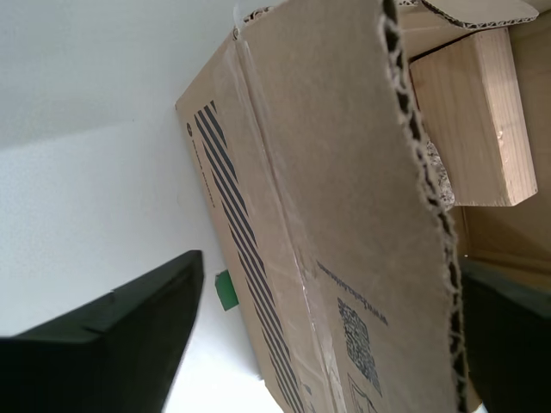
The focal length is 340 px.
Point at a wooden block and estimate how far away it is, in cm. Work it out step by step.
Pixel: (466, 85)
Edge pixels: (457, 41), (488, 205)
Size in pixels = sqrt((488 - 457)**2 + (205 - 41)**2) = 167 px
Physical size ~ 12.1 cm
Depth = focal length * physical size / size in pixels = 340 * 12.1 / 167 = 24.6 cm
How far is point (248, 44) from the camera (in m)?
0.088
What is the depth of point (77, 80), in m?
0.176
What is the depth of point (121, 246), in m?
0.193
